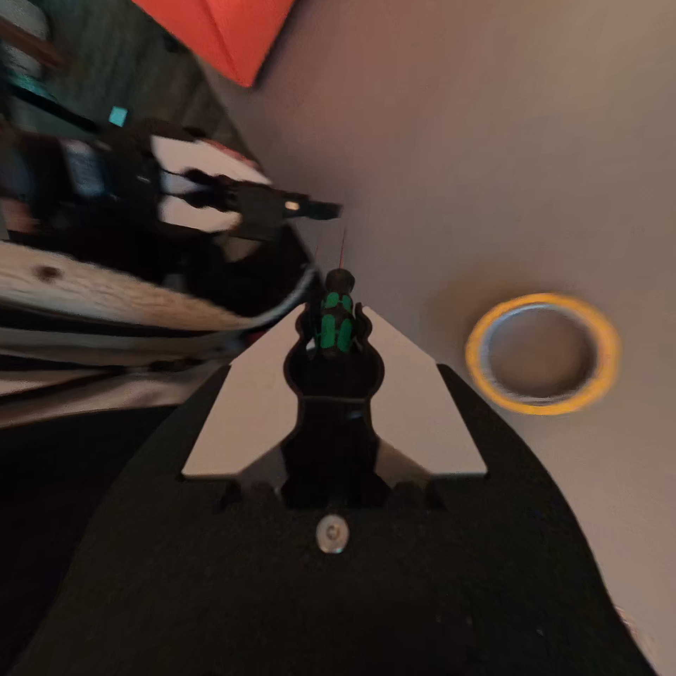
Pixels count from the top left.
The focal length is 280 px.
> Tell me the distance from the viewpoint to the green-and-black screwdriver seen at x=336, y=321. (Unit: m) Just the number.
0.131
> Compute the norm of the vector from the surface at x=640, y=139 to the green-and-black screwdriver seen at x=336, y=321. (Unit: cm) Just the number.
27.4
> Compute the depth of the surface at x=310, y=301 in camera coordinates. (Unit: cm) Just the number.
39.4
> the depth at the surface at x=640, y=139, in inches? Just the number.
8.2
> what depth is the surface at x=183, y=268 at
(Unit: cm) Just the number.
40.9
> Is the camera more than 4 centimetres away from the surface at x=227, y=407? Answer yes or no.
Yes
